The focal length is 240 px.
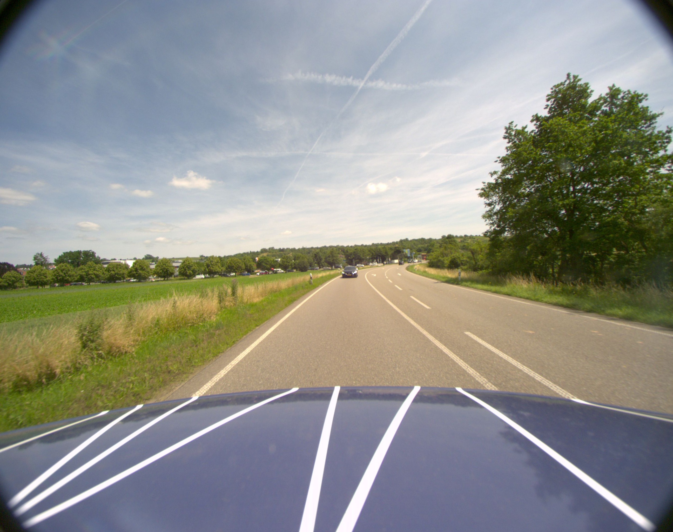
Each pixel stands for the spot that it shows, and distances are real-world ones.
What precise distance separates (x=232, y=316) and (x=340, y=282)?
1514 cm

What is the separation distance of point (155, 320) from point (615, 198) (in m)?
22.4

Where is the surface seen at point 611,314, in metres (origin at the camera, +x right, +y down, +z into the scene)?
(7.43, 1.23, 6.42)

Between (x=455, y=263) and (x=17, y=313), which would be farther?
(x=455, y=263)

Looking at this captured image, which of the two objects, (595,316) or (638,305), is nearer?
(595,316)

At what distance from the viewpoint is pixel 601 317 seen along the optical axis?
646 centimetres

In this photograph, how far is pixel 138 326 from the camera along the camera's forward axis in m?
5.13

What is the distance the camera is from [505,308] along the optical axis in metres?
8.28

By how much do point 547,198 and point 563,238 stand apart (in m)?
3.20

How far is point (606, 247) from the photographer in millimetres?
17464

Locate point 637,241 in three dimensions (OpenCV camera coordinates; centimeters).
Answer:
(1756, -155, 1384)

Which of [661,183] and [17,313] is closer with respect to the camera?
[661,183]

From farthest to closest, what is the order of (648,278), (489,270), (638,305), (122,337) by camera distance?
1. (489,270)
2. (648,278)
3. (638,305)
4. (122,337)

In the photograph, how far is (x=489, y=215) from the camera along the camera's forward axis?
70.3ft

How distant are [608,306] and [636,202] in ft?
28.6

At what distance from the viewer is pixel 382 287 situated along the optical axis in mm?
16392

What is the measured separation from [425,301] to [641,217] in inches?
562

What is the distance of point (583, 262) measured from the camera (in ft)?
49.9

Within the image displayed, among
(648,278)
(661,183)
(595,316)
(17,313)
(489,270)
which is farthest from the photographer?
(489,270)

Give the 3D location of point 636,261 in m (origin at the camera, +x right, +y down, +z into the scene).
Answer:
(14.89, -0.36, 11.79)

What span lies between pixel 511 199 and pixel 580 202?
14.1 ft

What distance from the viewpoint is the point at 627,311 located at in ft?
21.3

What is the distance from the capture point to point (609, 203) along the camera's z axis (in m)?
15.3
